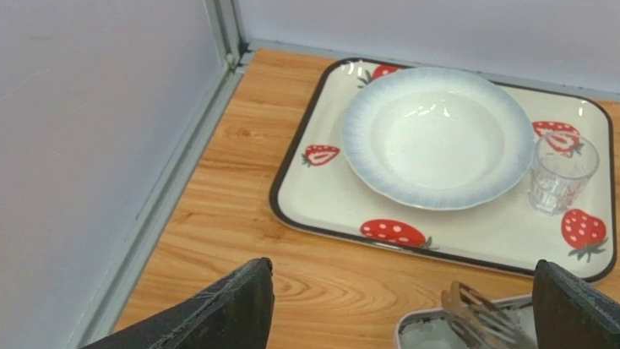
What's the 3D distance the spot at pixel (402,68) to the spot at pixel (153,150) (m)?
0.316

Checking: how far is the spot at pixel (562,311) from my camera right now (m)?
0.111

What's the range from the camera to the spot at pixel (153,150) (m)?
0.656

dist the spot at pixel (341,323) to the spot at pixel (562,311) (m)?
0.402

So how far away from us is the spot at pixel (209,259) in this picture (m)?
0.556

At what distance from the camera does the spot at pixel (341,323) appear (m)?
0.497

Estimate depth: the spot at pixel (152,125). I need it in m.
0.650

